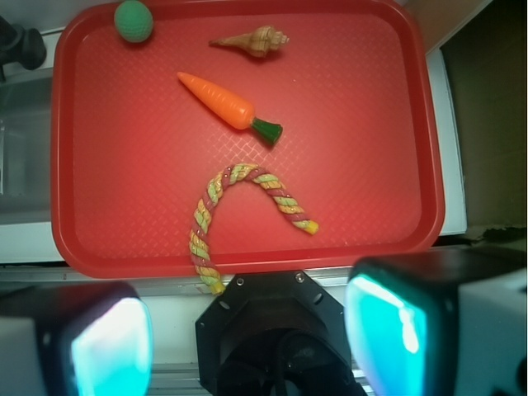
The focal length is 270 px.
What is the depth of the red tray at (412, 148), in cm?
28.3
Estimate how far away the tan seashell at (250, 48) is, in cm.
27.0
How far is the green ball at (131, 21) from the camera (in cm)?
27.7
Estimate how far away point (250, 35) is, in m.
0.276
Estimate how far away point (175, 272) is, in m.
0.264
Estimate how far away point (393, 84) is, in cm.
29.4
